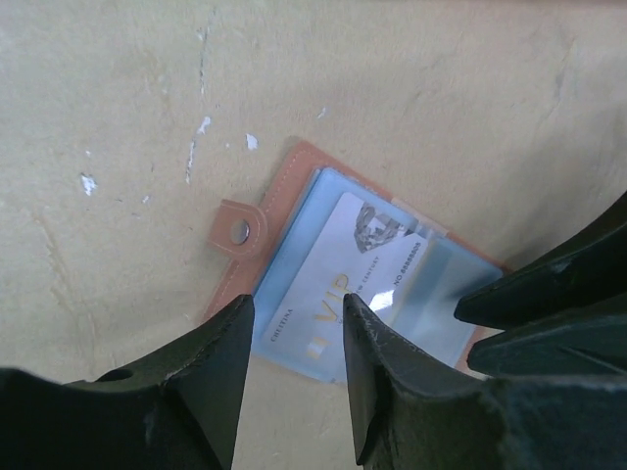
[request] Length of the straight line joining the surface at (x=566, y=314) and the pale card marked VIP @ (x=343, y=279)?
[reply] about 96 mm
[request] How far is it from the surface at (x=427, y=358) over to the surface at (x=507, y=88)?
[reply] about 192 mm
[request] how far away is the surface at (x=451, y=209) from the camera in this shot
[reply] about 217 mm
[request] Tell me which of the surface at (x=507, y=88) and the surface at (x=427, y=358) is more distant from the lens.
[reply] the surface at (x=507, y=88)
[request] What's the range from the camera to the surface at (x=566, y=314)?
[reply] about 152 mm
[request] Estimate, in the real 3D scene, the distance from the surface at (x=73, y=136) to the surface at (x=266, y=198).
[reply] about 83 mm
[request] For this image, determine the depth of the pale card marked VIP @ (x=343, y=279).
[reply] about 188 mm
